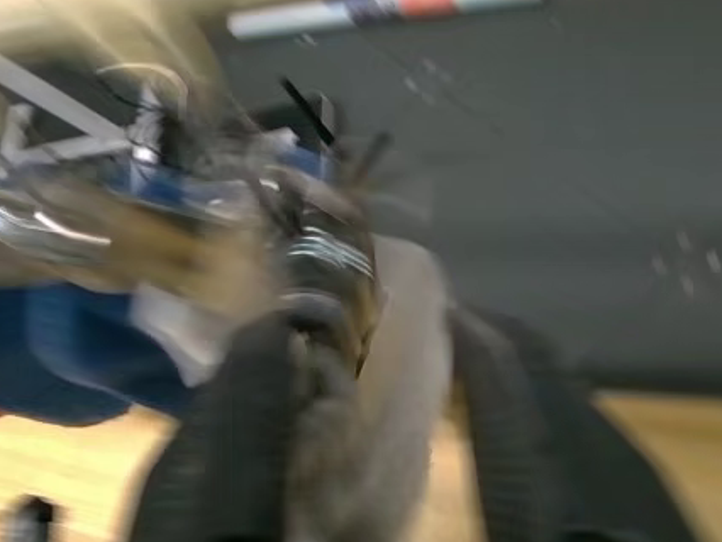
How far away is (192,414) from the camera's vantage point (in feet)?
0.254

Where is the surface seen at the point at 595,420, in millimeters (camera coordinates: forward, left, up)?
(75, -26, -17)

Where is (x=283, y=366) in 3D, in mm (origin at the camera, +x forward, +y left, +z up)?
(80, 9, -12)

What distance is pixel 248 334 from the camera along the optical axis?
85 mm

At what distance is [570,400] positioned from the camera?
77mm

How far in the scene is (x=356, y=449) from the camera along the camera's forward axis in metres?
0.097

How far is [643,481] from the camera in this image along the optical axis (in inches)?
2.76

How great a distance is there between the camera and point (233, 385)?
77 mm

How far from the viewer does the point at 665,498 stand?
6.9cm

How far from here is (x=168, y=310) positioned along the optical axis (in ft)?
0.352

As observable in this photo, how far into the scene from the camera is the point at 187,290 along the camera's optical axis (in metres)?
0.107
